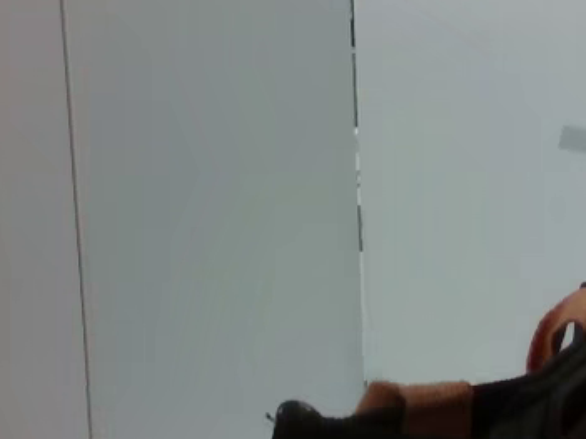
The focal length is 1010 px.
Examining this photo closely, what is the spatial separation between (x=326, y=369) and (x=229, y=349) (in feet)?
0.554

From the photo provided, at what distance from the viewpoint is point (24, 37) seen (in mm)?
584

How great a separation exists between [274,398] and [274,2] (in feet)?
1.072

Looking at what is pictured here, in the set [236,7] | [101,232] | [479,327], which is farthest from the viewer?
[479,327]

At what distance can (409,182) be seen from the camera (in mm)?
941

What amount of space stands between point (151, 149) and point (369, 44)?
1.057 ft

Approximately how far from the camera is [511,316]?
2.982ft

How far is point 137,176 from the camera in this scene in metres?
0.682

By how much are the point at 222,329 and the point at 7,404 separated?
23.0 centimetres

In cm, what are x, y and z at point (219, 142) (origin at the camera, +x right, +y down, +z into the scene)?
(-5.5, -5.8, 76.8)

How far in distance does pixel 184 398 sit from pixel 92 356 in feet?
0.366

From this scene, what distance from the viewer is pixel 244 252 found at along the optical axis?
80.1 cm

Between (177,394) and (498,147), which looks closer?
(177,394)

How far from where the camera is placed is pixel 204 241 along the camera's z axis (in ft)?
2.467

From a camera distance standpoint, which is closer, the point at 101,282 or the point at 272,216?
the point at 101,282

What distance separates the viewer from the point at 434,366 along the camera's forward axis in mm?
946

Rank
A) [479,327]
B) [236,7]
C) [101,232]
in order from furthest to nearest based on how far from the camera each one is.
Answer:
[479,327]
[236,7]
[101,232]

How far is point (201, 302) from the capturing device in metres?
0.751

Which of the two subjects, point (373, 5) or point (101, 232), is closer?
point (101, 232)

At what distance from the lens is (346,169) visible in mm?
955

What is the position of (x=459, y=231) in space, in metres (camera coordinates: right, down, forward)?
(0.151, 0.011, 0.923)

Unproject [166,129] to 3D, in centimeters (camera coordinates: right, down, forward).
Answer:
(-8.8, -6.3, 70.8)

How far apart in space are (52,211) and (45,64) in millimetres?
87
